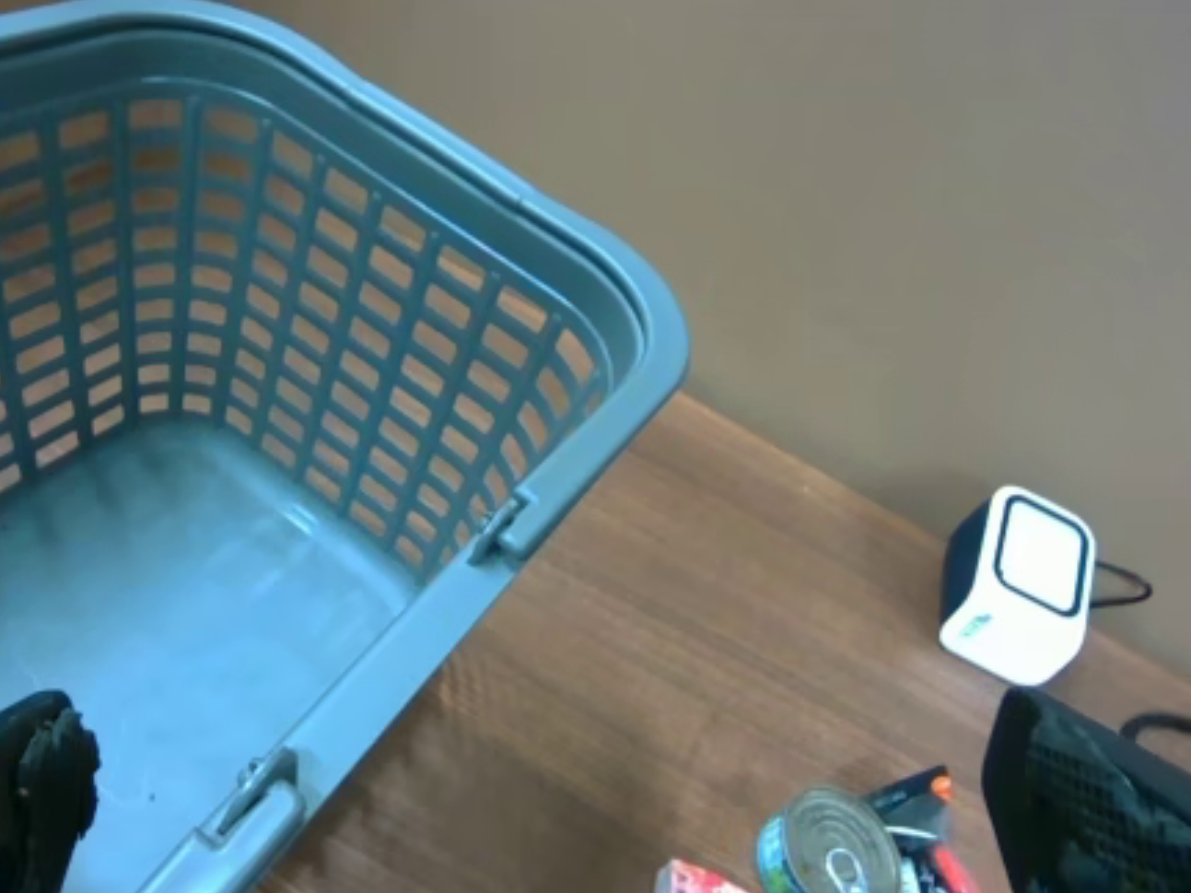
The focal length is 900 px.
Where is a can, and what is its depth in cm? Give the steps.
Location: (824, 847)
Edge pixels: (755, 852), (896, 852)
Apparent span = 896 - 755 = 141 px
Physical span ≈ 8.1 cm
Distance from the camera = focal length * physical span / apparent span = 900 * 8.1 / 141 = 51.7 cm
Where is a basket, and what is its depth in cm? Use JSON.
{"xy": [161, 374], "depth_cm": 52.3}
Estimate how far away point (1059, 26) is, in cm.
54.6
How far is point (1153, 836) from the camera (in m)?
0.07
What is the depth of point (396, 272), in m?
0.45
